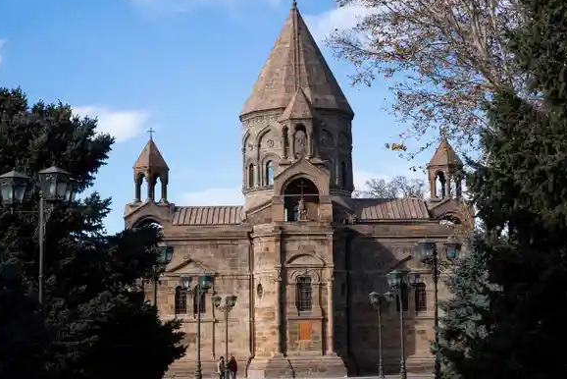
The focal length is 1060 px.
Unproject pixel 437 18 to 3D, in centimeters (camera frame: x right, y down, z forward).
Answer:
(321, -358, 2215)

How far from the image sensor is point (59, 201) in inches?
914

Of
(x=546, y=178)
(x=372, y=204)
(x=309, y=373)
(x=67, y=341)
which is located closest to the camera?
(x=546, y=178)

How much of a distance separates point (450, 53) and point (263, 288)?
91.2ft

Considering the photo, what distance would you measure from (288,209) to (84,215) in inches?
1110

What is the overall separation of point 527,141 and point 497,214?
1142mm

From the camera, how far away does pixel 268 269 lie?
159 ft

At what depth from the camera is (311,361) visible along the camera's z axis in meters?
46.6

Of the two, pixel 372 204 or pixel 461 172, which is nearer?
pixel 461 172

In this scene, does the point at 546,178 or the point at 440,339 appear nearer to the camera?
the point at 546,178

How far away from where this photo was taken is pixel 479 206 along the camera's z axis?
52.8 feet

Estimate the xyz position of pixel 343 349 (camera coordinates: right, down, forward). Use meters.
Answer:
(2.77, 7.32, 48.82)

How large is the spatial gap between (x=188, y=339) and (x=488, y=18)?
32.6 m

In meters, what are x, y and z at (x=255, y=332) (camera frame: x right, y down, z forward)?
(-1.30, 6.65, 49.61)

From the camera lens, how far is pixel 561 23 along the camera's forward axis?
605 inches

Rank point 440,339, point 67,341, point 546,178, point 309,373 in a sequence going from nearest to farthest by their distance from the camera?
point 546,178, point 67,341, point 440,339, point 309,373

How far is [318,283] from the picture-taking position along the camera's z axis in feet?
156

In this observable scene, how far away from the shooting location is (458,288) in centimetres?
2649

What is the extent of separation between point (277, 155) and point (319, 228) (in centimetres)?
587

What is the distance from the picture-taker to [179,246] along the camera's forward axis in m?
51.4

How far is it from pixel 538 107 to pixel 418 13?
618 cm

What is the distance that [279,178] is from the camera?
161 feet

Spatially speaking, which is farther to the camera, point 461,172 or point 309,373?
point 309,373
